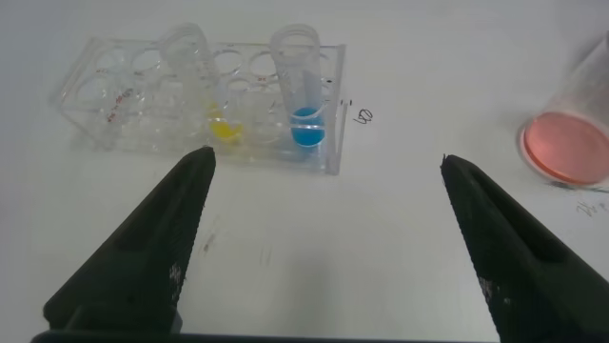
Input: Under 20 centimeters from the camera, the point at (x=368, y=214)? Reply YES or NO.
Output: NO
